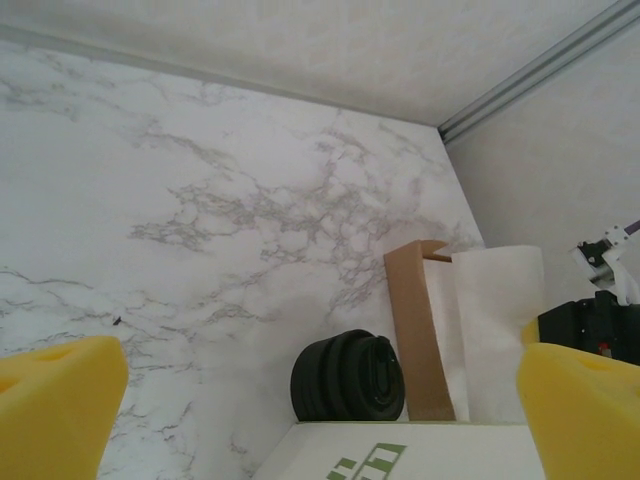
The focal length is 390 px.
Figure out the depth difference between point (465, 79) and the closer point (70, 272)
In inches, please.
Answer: 13.7
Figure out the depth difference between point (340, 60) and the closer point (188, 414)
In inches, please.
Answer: 8.0
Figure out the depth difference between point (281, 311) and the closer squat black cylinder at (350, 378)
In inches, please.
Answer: 2.4
